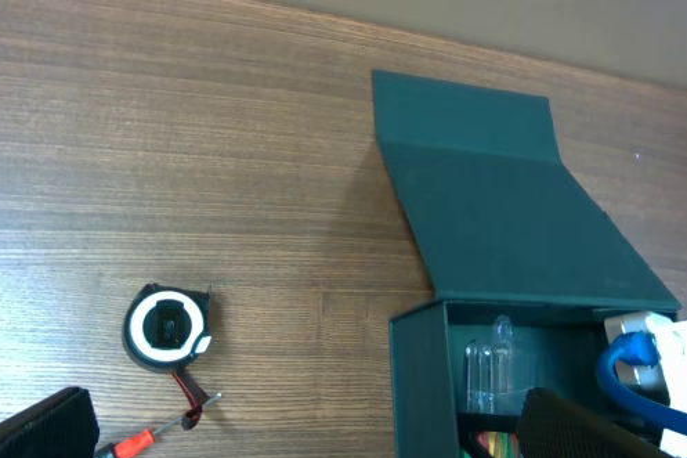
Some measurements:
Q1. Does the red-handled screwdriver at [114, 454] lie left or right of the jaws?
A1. Left

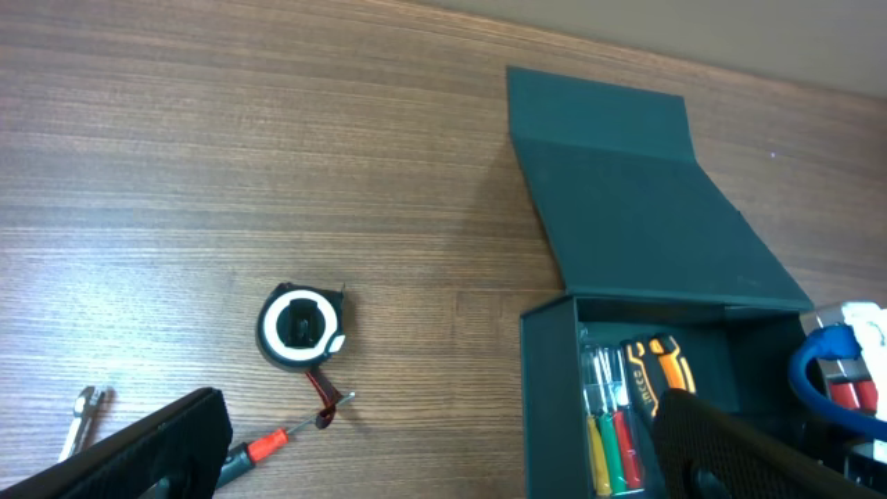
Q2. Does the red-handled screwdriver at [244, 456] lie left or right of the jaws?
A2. Left

